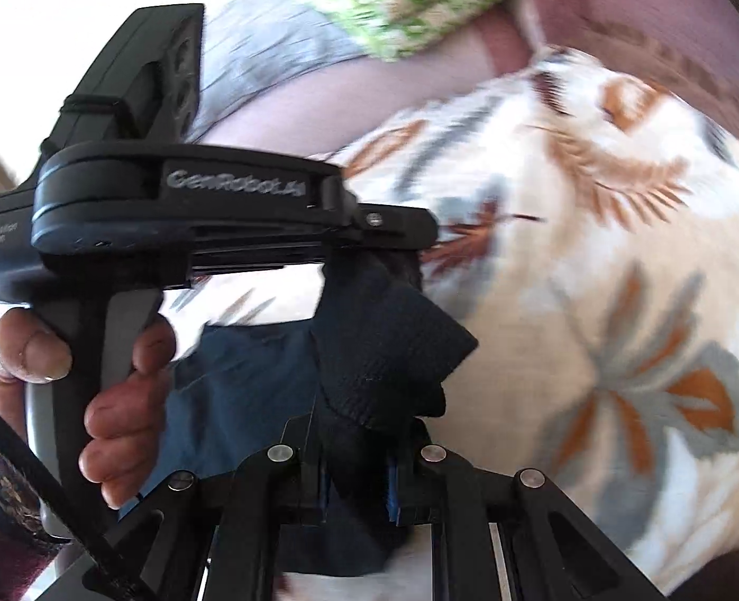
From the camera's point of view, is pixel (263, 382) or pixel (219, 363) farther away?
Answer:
Pixel (219, 363) sits farther back.
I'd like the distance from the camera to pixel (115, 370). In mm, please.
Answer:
Estimated at 88 millimeters.
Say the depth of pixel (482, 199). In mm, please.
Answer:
Approximately 259 millimeters.
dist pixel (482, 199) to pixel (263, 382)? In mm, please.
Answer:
Roughly 231 millimeters.
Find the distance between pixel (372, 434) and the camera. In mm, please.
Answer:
I'd estimate 85 millimeters.
